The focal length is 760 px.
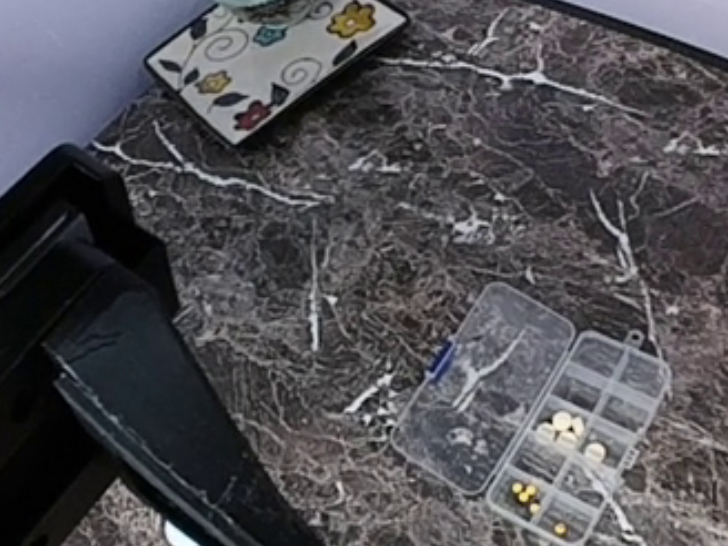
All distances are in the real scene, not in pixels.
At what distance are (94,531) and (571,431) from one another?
0.33 m

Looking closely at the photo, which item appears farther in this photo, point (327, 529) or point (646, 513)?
point (327, 529)

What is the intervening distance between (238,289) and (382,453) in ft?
0.59

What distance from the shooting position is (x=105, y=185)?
0.431 feet

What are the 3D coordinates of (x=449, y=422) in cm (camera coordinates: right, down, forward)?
(5.4, 9.5, 47.4)

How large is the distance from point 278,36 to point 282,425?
40.5 centimetres

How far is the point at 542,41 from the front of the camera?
642mm

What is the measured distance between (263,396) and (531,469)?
0.627 feet

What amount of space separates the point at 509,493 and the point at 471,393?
7.2 centimetres

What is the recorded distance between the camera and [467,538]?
430mm

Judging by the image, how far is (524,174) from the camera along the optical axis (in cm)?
56.6

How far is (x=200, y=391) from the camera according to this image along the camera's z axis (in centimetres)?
11.5

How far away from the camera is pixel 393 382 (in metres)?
0.50

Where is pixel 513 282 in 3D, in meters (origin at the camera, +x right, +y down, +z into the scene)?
(0.103, 0.007, 0.518)

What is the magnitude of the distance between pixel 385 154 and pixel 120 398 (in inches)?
20.48

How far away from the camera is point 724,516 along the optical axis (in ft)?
1.29

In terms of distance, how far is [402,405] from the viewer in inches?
19.29

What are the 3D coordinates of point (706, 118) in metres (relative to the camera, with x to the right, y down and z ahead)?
(0.270, -0.119, 0.548)

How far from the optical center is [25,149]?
0.73 meters

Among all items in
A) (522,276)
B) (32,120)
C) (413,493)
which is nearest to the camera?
(413,493)

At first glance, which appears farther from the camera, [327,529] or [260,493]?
[327,529]

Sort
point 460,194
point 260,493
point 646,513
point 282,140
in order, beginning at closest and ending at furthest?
point 260,493 → point 646,513 → point 460,194 → point 282,140
